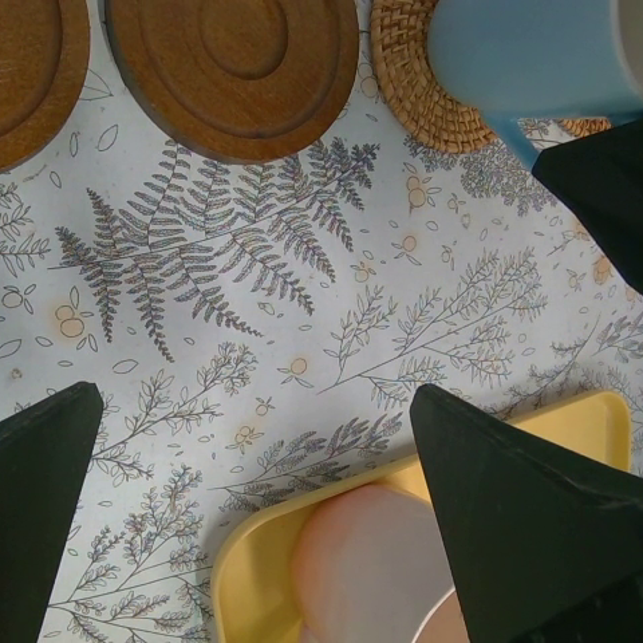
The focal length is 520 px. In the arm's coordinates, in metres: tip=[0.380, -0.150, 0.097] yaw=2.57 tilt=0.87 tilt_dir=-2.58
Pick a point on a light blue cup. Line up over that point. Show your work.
Light blue cup: at (515, 59)
Spot straight below the gripper: (170, 351)
Gap right in the picture ≈ 0.122 m
Gap up in the picture ≈ 0.119 m
Picture right, in the arm's axes = (cos(yaw), sin(yaw)) = (cos(2.57), sin(2.57)) = (-0.841, 0.541)
Picture up, in the arm's axes = (-sin(yaw), cos(yaw)) = (-0.541, -0.841)
Move = gap right × picture right + gap up × picture up = 0.122 × (-0.841, 0.541) + 0.119 × (-0.541, -0.841) = (-0.167, -0.034) m
Goal = tip + move = (0.380, -0.150) + (-0.167, -0.034) = (0.213, -0.184) m
Distance to move = √((-0.167)² + (-0.034)²) = 0.170 m
Lined up to begin with (within 0.02 m)? 0.170 ≥ 0.02, so no
